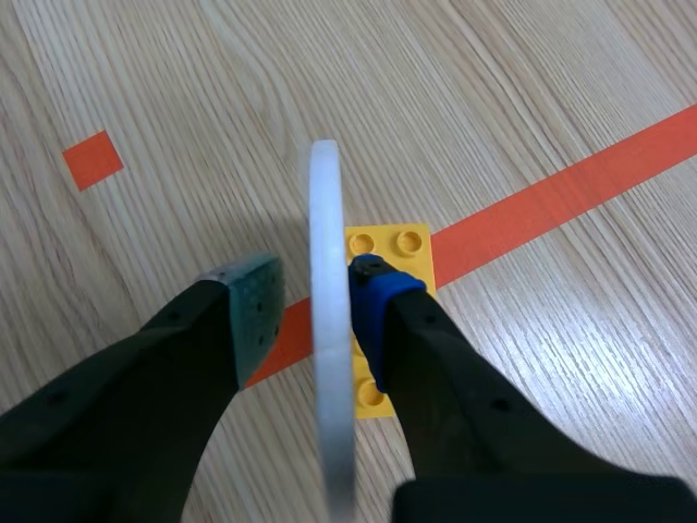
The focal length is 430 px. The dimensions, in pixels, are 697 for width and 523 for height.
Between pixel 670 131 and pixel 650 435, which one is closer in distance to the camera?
pixel 650 435

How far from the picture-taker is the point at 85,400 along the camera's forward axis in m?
0.06

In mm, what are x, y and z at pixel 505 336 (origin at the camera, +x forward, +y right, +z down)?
(175, 62, 32)

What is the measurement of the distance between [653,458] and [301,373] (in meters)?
0.14

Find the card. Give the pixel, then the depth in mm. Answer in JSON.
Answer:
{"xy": [329, 326], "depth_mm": 78}

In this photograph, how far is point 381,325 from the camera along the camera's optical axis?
0.337 feet

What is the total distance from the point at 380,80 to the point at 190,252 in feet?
0.38

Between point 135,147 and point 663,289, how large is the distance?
238mm

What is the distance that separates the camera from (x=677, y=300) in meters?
0.18

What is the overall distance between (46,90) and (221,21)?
0.09 meters

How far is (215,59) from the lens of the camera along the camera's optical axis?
0.20m

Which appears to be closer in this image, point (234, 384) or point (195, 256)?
point (234, 384)

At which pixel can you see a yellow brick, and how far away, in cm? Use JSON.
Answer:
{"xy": [392, 245], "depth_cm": 16.0}

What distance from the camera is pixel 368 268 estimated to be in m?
0.11

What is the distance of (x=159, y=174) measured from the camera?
185mm

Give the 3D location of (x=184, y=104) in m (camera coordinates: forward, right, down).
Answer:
(0.192, -0.078, -0.071)

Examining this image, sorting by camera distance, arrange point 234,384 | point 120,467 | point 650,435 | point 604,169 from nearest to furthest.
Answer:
1. point 120,467
2. point 234,384
3. point 650,435
4. point 604,169

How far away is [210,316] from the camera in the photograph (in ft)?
0.31

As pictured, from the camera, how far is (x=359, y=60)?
20.0cm
